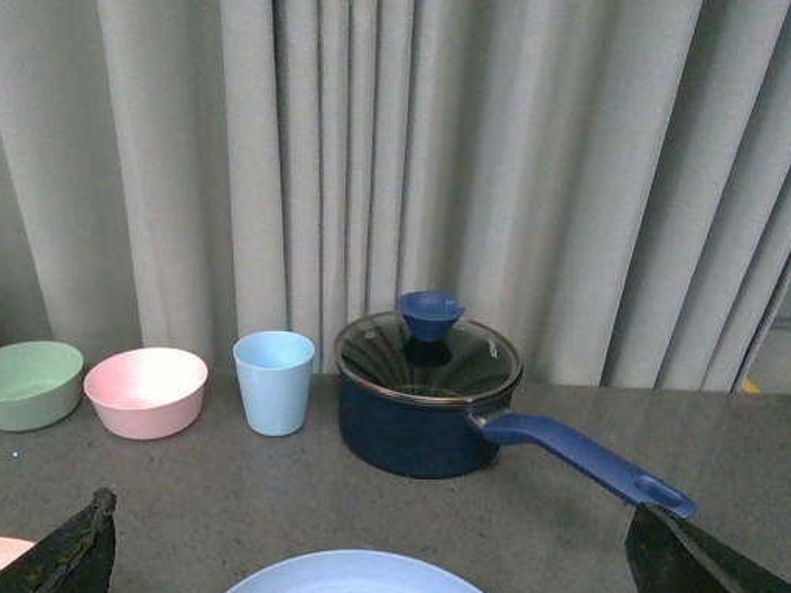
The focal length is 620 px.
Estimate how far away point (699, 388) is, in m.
0.68
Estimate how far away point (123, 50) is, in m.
0.52
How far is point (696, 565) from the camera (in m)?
0.08
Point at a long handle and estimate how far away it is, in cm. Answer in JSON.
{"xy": [506, 428], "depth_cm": 47.0}
